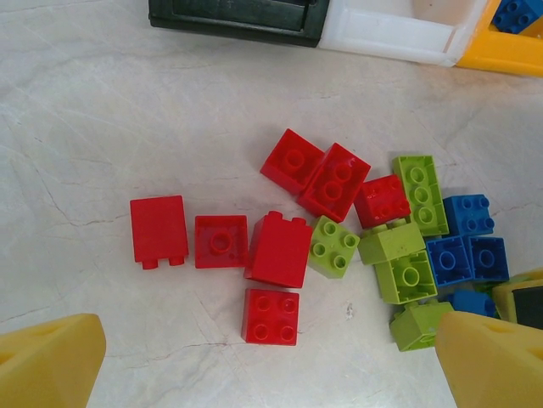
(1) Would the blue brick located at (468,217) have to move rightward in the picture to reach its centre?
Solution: No
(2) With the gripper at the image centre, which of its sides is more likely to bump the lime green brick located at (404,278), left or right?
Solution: Right
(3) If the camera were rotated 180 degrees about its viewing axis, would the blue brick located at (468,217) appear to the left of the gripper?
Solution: Yes
